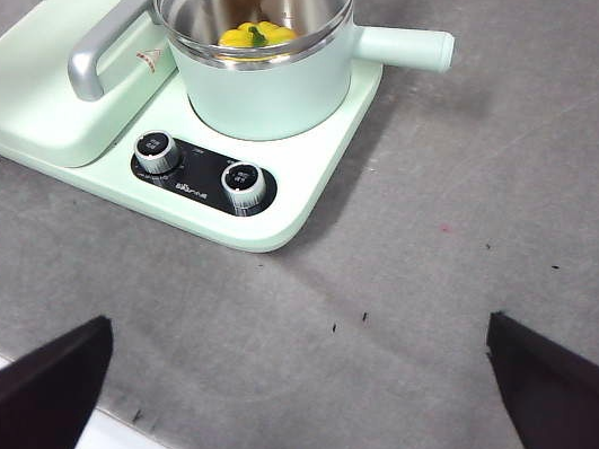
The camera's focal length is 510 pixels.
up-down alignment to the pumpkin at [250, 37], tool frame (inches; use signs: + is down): -2.0
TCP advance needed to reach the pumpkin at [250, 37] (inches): 14.2
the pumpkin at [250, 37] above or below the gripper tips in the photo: above
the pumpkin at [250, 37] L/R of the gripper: left
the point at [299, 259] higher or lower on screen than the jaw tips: higher
